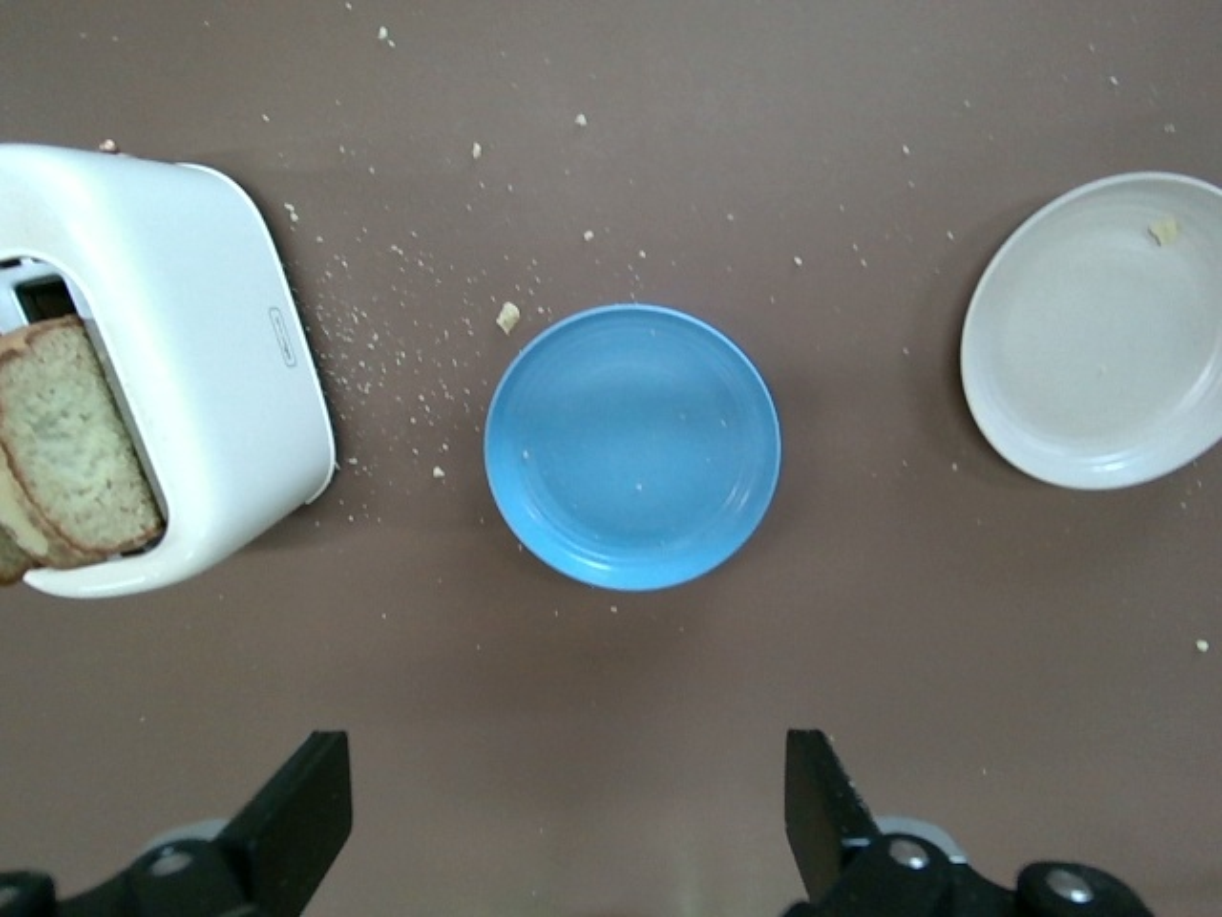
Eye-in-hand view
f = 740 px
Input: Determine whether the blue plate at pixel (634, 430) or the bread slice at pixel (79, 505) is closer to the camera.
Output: The bread slice.
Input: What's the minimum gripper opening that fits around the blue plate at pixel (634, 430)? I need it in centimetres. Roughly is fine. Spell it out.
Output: Twenty centimetres.
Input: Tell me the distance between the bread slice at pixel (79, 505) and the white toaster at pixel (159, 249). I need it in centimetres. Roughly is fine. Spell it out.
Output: Thirteen centimetres.
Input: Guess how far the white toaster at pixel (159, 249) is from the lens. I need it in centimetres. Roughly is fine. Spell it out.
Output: Thirty-six centimetres.
